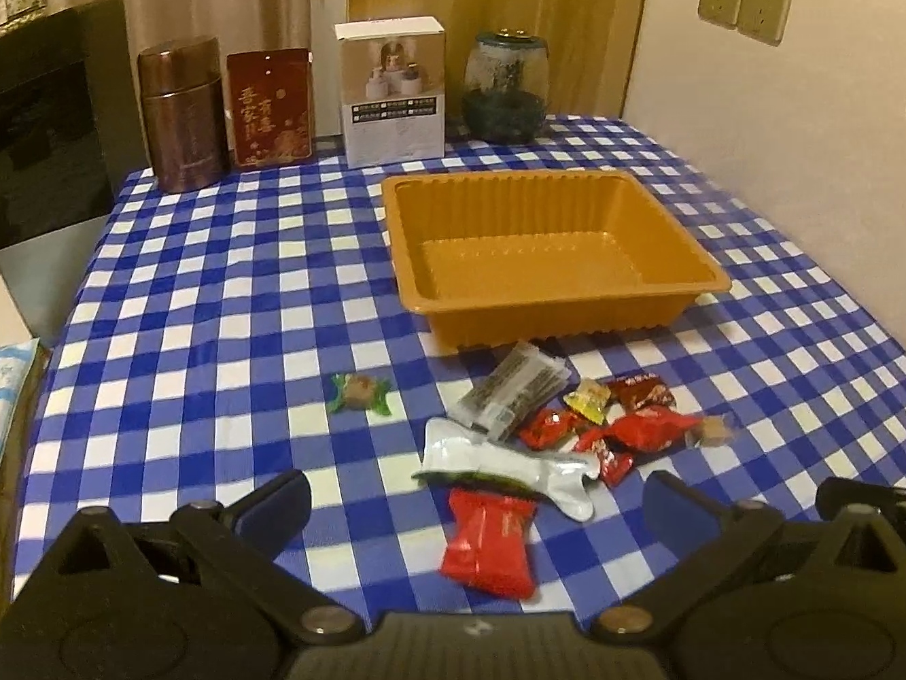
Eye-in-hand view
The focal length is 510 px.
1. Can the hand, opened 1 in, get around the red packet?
no
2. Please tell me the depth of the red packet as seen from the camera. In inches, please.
approx. 10.1 in
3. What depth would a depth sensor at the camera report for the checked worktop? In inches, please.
approx. 15.0 in
